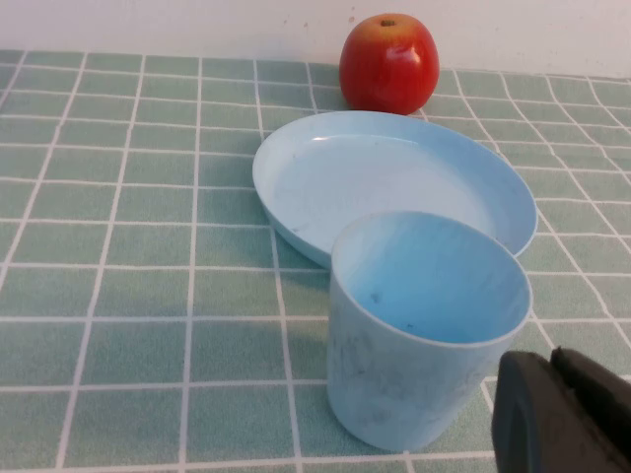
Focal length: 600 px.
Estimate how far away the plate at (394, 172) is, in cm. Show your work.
Actual size ≈ 18.8 cm
Edges: (257, 194), (520, 176)
Apparent size = √((520 - 257)² + (194 - 176)²) = 264 px
Distance = focal length × actual size / apparent size = 600 × 18.8 / 264 = 42.7 cm
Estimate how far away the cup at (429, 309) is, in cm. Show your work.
Actual size ≈ 10.3 cm
Edges: (425, 445), (433, 215)
Apparent size = √((433 - 425)² + (445 - 215)²) = 230 px
Distance = focal length × actual size / apparent size = 600 × 10.3 / 230 = 26.9 cm
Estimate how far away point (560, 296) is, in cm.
36.9
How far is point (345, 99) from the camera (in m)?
0.517
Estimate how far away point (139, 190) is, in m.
0.393
